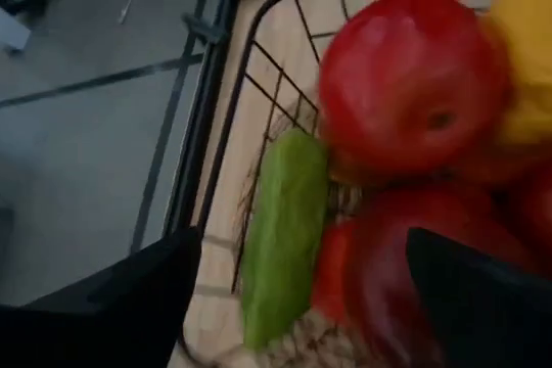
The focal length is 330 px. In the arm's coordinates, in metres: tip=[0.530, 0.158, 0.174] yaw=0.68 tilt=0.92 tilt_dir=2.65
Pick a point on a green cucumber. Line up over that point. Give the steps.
Green cucumber: at (283, 235)
Where the gripper would land: (342, 266)
Error right in the image ≈ -0.022 m
Error up in the image ≈ 0.015 m
Image right, in the arm's axes = (cos(yaw), sin(yaw)) = (cos(0.68), sin(0.68)) = (0.778, 0.629)
Image up, in the arm's axes = (-sin(yaw), cos(yaw)) = (-0.629, 0.778)
Move = error right × image right + error up × image up = -0.022 × (0.778, 0.629) + 0.015 × (-0.629, 0.778) = (-0.027, -0.002) m
Goal = tip + move = (0.530, 0.158) + (-0.027, -0.002) = (0.503, 0.156) m
Distance to move = √((-0.027)² + (-0.002)²) = 0.027 m
Already lined up (within 0.02 m)? 0.027 ≥ 0.02, so no
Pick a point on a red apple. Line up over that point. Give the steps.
Red apple: at (412, 83)
Where the gripper would land: (342, 266)
Error right in the image ≈ 0.042 m
Error up in the image ≈ 0.054 m
Image right, in the arm's axes = (cos(yaw), sin(yaw)) = (cos(0.68), sin(0.68)) = (0.778, 0.629)
Image up, in the arm's axes = (-sin(yaw), cos(yaw)) = (-0.629, 0.778)
Move = error right × image right + error up × image up = 0.042 × (0.778, 0.629) + 0.054 × (-0.629, 0.778) = (-0.001, 0.068) m
Goal = tip + move = (0.530, 0.158) + (-0.001, 0.068) = (0.529, 0.226) m
Distance to move = √((-0.001)² + 0.068²) = 0.068 m
Already lined up (within 0.02 m)? 0.068 ≥ 0.02, so no
